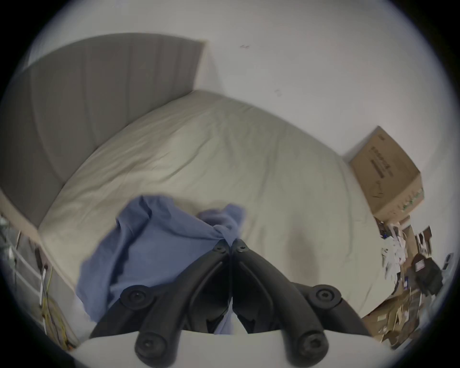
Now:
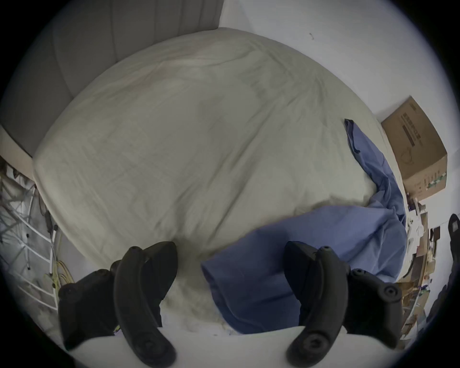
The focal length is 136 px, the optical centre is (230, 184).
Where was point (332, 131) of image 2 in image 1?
[257, 235]
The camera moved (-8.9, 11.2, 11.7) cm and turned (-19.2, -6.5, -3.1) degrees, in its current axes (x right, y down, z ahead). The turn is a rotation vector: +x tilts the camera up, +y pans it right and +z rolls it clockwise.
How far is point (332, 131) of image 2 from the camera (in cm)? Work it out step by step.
Same point in image 1: (257, 235)
Lens distortion: too large to triangulate
Depth ≈ 18.5 cm
